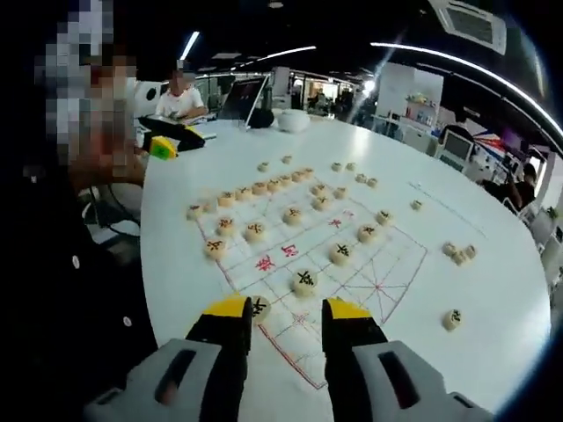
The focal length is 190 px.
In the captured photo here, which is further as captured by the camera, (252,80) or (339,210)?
(252,80)

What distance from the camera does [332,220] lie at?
0.263m

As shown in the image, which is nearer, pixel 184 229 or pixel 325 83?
pixel 184 229

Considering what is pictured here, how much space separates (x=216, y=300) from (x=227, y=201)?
0.519 ft

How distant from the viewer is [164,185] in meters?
0.323

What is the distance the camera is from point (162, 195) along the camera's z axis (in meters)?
0.295

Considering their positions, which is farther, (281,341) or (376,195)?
(376,195)

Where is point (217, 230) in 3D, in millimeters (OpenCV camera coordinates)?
(-91, 25, 234)

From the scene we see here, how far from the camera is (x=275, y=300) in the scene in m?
0.166

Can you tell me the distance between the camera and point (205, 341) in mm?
59

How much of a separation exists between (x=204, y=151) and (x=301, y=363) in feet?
1.701

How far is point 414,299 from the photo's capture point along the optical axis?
159 mm

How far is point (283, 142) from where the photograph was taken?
0.533 meters

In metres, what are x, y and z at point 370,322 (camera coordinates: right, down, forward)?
(0.043, 0.056, 0.075)

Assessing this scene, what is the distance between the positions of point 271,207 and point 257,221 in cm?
3.6

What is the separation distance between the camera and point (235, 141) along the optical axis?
0.534m

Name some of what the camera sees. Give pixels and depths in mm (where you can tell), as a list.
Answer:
- chessboard (387,272): 191 mm
- tabletop (492,290)

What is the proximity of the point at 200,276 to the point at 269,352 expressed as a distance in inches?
4.24
